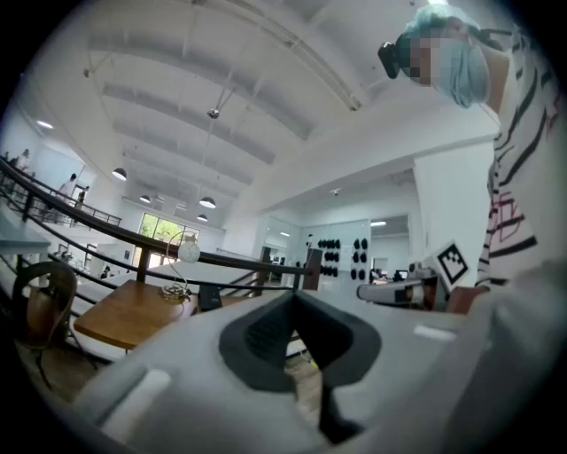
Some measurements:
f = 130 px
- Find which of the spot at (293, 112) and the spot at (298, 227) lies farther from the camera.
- The spot at (298, 227)
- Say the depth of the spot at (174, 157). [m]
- 3.89 metres
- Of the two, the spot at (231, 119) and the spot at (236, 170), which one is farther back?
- The spot at (236, 170)
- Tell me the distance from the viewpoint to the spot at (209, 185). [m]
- 5.61 metres
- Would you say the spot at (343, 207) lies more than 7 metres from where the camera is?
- No
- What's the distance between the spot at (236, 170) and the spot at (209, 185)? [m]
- 1.79 metres
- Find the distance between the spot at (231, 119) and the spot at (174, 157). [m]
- 3.13 metres
